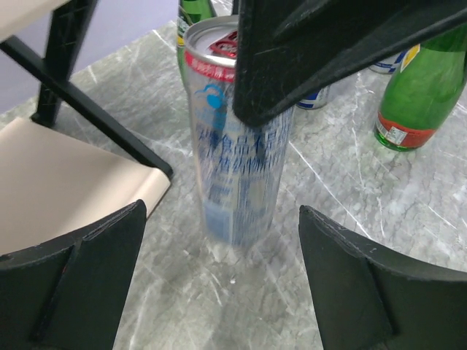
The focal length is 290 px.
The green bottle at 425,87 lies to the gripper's right.
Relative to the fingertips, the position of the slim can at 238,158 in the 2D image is higher.
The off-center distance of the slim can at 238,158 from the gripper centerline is 0.9 cm right.
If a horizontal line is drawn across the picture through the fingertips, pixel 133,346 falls below it.
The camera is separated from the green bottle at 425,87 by 27.3 cm.
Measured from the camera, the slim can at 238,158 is 13.5 cm away.
